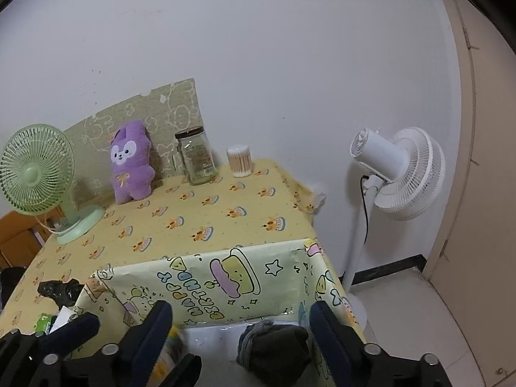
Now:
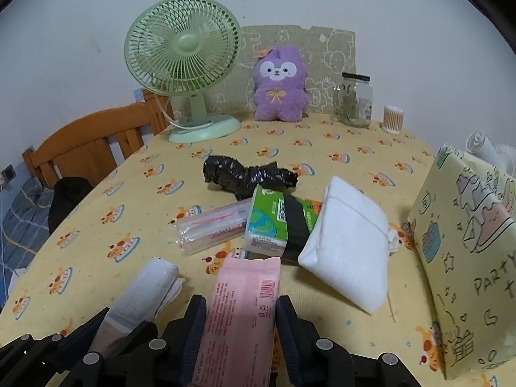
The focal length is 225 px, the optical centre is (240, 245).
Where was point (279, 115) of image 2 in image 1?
[131, 196]
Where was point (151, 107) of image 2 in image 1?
hidden
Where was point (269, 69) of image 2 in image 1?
[115, 154]
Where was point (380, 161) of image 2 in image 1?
[180, 235]
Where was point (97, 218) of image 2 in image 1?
[11, 320]
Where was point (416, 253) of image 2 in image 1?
hidden
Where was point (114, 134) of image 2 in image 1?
[34, 226]
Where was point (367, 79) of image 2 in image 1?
[200, 131]
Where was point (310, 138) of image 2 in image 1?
[136, 222]
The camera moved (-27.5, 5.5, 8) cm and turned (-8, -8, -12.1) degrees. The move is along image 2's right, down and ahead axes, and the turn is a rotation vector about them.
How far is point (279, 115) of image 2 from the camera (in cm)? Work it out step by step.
Match in image 1: (131, 196)
Lens distortion: too large to triangulate
Depth ≈ 47.7 cm
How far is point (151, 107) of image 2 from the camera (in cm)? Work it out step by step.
Match in image 1: hidden, so can't triangulate
Depth ≈ 56.6 cm
